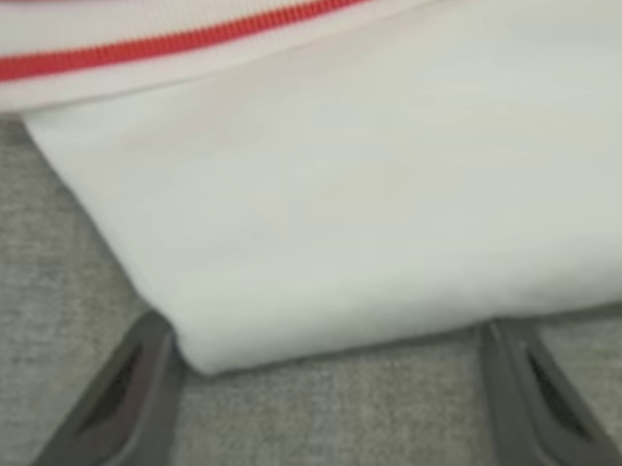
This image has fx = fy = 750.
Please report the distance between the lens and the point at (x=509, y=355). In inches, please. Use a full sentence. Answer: In this image, the depth of the point at (x=509, y=355) is roughly 3.5 inches.
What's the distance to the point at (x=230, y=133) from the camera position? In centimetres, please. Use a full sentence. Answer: Along the camera's viewing axis, the point at (x=230, y=133) is 10.4 centimetres out.
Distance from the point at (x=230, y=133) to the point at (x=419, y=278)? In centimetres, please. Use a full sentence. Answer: The real-world distance between the point at (x=419, y=278) and the point at (x=230, y=133) is approximately 3.3 centimetres.
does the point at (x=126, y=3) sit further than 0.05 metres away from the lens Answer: Yes.
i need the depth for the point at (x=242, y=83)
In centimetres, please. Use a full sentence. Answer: The point at (x=242, y=83) is at a depth of 10.8 centimetres.
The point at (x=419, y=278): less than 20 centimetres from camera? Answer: Yes.
